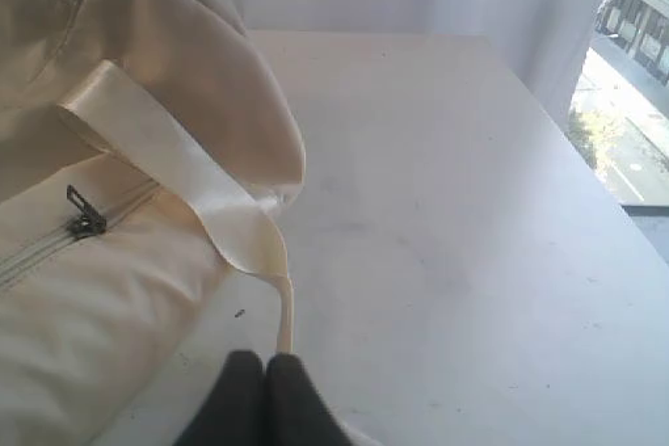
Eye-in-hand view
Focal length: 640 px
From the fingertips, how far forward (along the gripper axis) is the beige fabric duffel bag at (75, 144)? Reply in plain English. Counting only the direction the gripper points, the beige fabric duffel bag at (75, 144) is ahead of the jaw tips by 22.9 centimeters.
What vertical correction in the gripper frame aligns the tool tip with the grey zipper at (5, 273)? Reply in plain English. The up/down move of the end effector in its own frame that lines it up with the grey zipper at (5, 273) is 3.7 centimeters down.
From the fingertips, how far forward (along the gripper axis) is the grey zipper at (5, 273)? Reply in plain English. Counting only the direction the gripper points, the grey zipper at (5, 273) is ahead of the jaw tips by 14.0 centimeters.
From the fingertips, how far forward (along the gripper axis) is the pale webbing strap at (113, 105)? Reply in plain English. Counting only the direction the gripper points, the pale webbing strap at (113, 105) is ahead of the jaw tips by 22.3 centimeters.
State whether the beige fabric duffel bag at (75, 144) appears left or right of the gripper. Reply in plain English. With respect to the fingers, the beige fabric duffel bag at (75, 144) is located on the left.
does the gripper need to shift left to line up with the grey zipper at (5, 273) Yep.
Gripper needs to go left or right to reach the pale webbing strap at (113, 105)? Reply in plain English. From the hand's current position, the pale webbing strap at (113, 105) is to the left.
